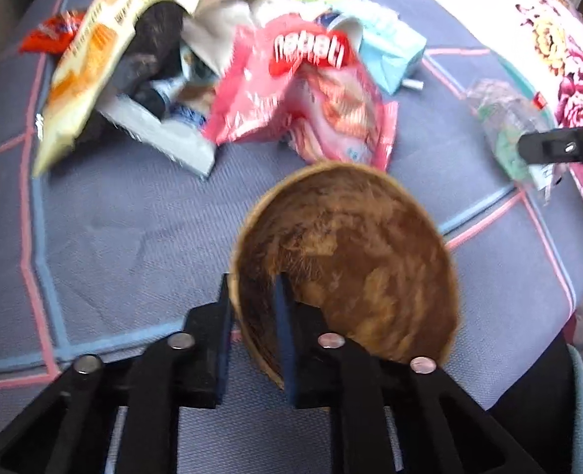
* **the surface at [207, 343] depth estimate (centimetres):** 7.7
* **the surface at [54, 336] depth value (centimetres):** 11.2
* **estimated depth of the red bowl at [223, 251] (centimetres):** not found
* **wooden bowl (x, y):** [355, 263]
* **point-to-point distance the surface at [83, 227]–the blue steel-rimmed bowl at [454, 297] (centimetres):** blue steel-rimmed bowl not visible
